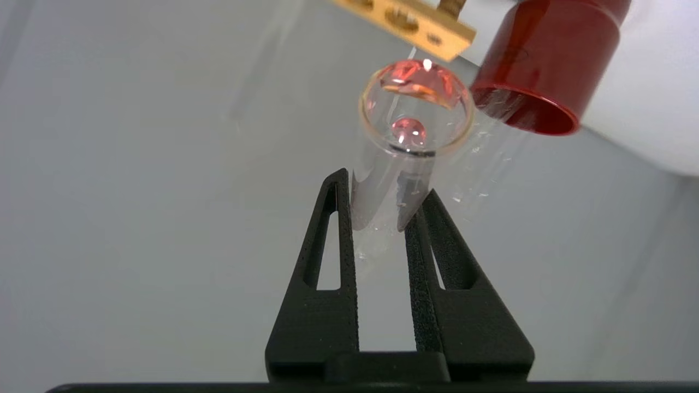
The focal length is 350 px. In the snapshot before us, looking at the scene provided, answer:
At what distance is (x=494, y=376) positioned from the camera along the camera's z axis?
0.07m

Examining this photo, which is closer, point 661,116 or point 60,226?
point 661,116

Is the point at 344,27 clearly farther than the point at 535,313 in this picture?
No

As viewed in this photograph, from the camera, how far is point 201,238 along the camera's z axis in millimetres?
425

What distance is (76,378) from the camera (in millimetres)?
430

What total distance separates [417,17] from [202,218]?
33.3 centimetres

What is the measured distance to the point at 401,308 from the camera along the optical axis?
47.1 centimetres

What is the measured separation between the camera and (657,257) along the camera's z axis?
49.2cm

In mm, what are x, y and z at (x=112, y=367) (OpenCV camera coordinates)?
(-290, 216, 434)

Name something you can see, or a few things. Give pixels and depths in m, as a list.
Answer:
- dark red cup (540, 71): 0.219 m

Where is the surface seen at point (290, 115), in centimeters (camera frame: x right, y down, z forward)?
(-6.5, -9.2, 41.6)

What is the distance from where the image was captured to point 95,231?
16.05 inches

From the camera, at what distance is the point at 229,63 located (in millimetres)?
400

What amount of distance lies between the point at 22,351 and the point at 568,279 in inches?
27.66

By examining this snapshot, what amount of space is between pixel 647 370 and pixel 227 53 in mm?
719

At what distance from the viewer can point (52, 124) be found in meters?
0.39

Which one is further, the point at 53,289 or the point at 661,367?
the point at 661,367

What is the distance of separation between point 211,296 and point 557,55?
42.7 cm
